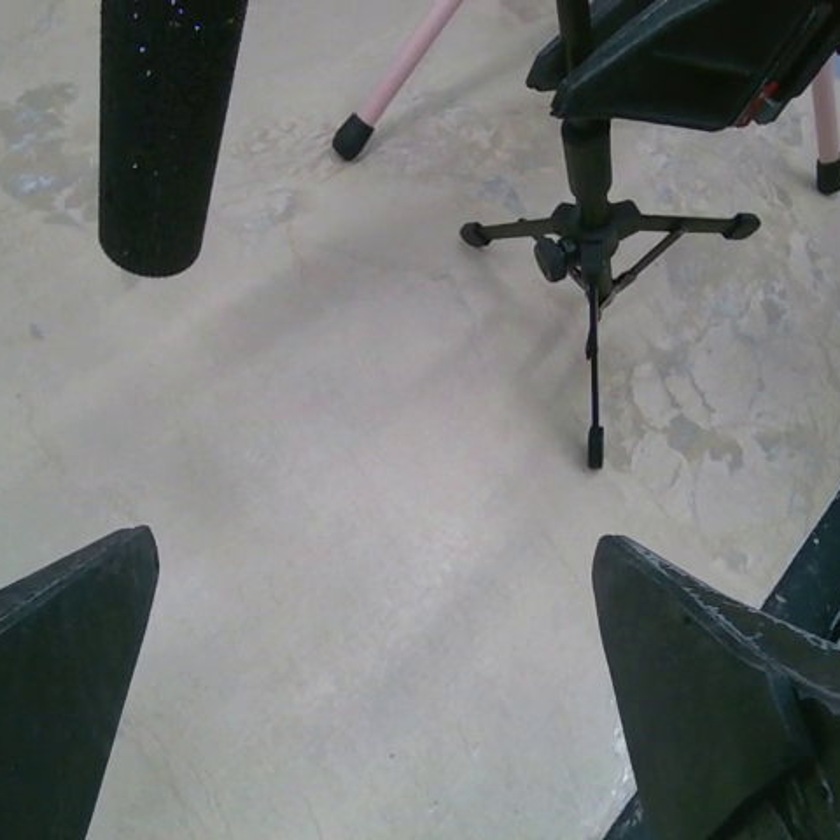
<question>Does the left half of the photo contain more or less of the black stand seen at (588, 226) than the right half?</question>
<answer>less</answer>
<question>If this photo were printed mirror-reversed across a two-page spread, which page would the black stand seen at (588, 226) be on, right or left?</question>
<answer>left</answer>
